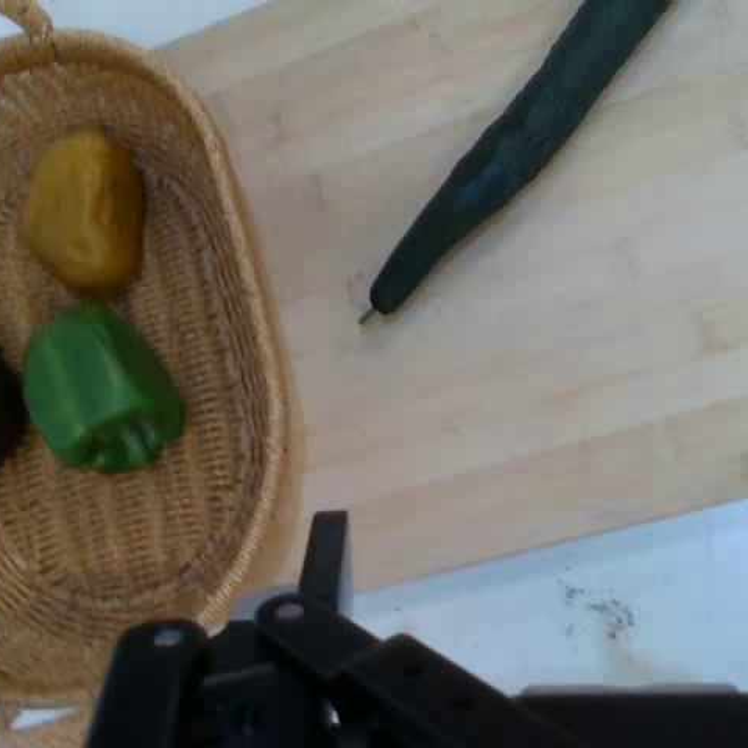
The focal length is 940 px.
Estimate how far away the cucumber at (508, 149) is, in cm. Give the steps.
True size ≈ 3.6 cm
Edges: (484, 131), (538, 173)
Size in pixels = √((538 - 484)² + (173 - 131)²) = 68 px
Distance = focal length × true size / size in pixels = 940 × 3.6 / 68 = 49.8 cm
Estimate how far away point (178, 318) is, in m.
0.55
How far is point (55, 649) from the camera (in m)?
0.53
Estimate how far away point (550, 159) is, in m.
0.51
